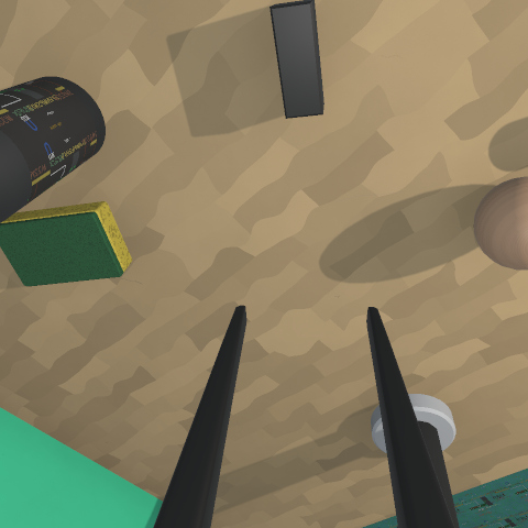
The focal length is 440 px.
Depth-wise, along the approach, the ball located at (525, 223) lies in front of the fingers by 14.7 centimetres.
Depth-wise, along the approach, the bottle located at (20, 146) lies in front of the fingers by 13.0 centimetres.
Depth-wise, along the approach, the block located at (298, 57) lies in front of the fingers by 18.5 centimetres.
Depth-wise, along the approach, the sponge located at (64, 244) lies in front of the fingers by 19.8 centimetres.
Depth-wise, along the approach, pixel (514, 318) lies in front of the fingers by 20.3 centimetres.
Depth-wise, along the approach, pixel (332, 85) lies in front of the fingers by 21.6 centimetres.
